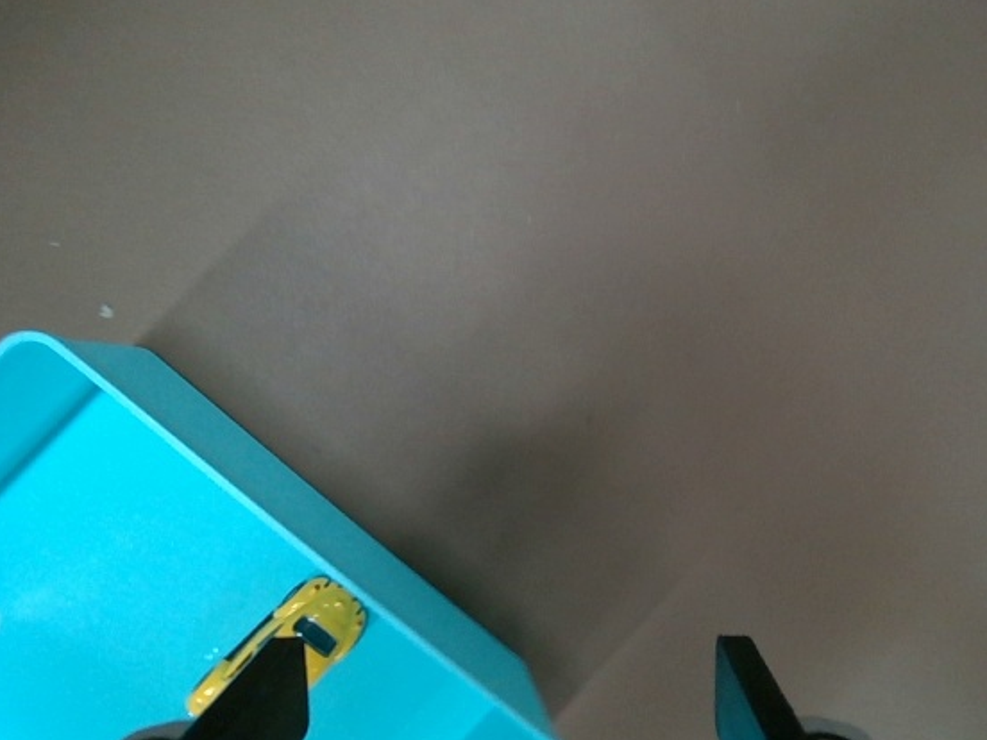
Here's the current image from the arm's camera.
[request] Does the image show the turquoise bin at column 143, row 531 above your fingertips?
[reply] yep
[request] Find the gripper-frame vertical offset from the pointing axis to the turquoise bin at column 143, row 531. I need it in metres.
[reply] down: 0.037
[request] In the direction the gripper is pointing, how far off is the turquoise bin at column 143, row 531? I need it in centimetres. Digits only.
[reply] 21.4
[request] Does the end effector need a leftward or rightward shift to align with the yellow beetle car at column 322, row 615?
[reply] left
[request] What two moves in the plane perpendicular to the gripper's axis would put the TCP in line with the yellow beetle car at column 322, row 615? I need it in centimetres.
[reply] left: 11.4, down: 7.7
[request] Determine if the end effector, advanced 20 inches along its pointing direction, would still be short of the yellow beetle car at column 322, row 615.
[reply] nope
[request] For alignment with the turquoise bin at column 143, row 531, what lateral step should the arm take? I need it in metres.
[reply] left: 0.219
